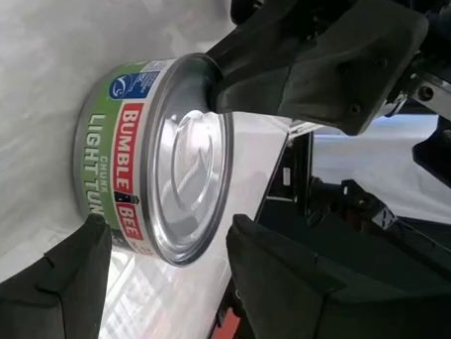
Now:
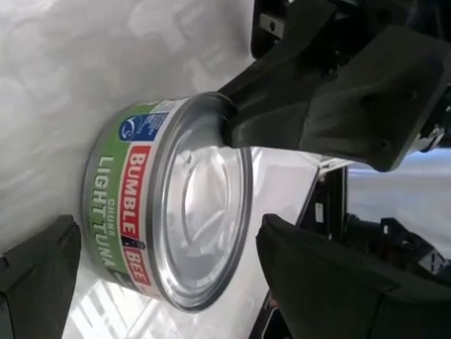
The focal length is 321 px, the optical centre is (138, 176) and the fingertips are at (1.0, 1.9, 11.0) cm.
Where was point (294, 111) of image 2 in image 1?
[276, 77]
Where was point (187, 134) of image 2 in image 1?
[175, 95]
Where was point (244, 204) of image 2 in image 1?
[226, 162]
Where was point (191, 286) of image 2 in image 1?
[178, 242]
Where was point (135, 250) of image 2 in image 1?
[129, 205]
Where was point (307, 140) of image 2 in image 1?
[285, 105]
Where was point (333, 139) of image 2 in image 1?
[310, 104]
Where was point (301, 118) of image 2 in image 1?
[281, 84]
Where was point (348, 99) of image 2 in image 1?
[326, 66]
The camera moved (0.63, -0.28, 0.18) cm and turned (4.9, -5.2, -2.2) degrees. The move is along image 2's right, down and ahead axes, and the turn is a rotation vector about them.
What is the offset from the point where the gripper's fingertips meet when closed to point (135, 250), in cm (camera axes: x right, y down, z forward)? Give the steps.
Same point in image 1: (129, 205)
Lens distortion: small
Corrected for the turn = (129, 205) rotated by (-4.9, 5.2, 2.2) degrees = (157, 233)
Shift in x = 157 - 135 = 22 px
Pixels from centre = 157 - 138 = 19 px
Depth = (focal length * move right - pixels from centre * move ahead) / shift = (321 * 0.63 - 19 * 0.18) / 22 = (202.23 - 3.42) / 22 = 198.81 / 22 = 9.0 cm
Right of the camera = (x - centre x) * depth / focal length = (135 - 138) * 9.0 / 321 = -0.1 cm
Down from the camera = (y - centre y) * depth / focal length = (250 - 176) * 9.0 / 321 = 2.1 cm
Offset = (right, down, depth) - fingertips = (-0.1, 2.1, 9.0) - (1.0, 1.9, 11.0) = (-1.1, 0.2, -2.0) cm
Is that point where the fingertips would close? yes
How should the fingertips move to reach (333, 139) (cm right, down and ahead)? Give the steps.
Same point in image 1: (310, 104)
Lens distortion: small, but the shift is too small to rely on once the turn is undone
Depth by eye ≈ 13.1 cm
Right of the camera = (x - centre x) * depth / focal length = (333 - 138) * 13.1 / 321 = 8.0 cm
Down from the camera = (y - centre y) * depth / focal length = (139 - 176) * 13.1 / 321 = -1.5 cm
Offset = (right, down, depth) - fingertips = (8.0, -1.5, 13.1) - (1.0, 1.9, 11.0) = (7.0, -3.4, 2.1) cm
Is that point where the fingertips would close? no
